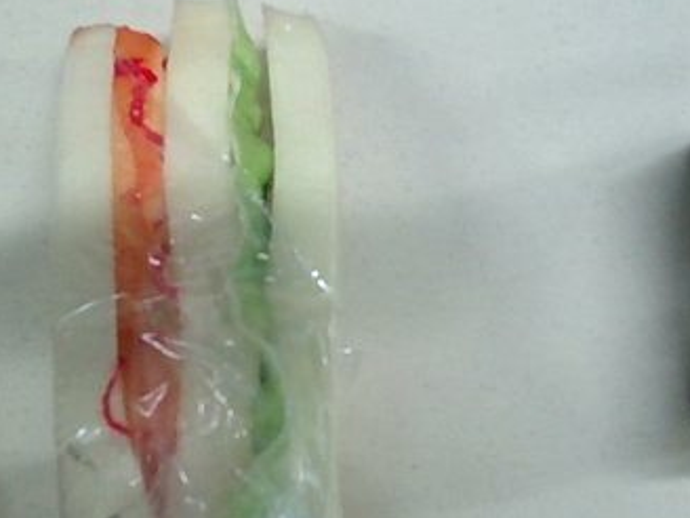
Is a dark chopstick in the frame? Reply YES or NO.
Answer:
NO
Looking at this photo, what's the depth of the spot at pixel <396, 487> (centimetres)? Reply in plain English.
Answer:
About 20.2 cm from the camera.
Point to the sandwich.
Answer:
<198, 340>
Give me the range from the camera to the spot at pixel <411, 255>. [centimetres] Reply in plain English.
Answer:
Approximately 19.4 cm.
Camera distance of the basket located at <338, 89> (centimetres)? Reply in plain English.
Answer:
I can't spot any basket.
